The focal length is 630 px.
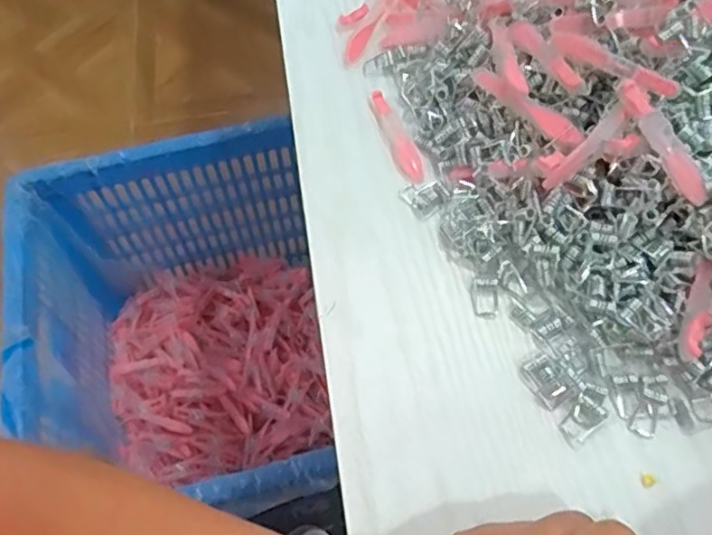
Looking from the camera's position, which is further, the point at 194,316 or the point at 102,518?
the point at 194,316

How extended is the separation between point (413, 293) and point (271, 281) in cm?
81.6

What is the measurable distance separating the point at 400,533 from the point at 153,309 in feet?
2.752

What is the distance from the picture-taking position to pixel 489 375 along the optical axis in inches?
13.17

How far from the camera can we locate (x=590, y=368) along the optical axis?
330 millimetres

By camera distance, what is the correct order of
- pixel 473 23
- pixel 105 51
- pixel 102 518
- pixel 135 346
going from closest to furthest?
pixel 102 518, pixel 473 23, pixel 135 346, pixel 105 51

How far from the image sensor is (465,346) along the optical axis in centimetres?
34.2

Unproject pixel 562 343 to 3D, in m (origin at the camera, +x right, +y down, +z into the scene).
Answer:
(0.111, 0.041, 0.339)

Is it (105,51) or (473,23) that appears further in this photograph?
(105,51)

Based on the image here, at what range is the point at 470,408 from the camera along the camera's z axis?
1.064ft

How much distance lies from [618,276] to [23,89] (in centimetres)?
155.1

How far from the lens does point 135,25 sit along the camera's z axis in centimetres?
163.0

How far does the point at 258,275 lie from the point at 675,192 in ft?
2.877

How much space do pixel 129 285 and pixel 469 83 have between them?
32.05 inches

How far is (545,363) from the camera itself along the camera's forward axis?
0.329 m

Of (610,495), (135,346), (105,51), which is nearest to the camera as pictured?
(610,495)

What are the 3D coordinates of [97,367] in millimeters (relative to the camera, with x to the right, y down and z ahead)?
(-392, 151, 952)

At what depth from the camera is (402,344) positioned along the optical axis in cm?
34.1

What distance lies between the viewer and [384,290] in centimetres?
35.8

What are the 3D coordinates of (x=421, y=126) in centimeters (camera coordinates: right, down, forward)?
(4.3, -9.4, 41.7)

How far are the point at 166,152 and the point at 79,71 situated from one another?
33.43 inches

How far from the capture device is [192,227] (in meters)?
1.027

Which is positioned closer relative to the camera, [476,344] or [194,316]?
[476,344]
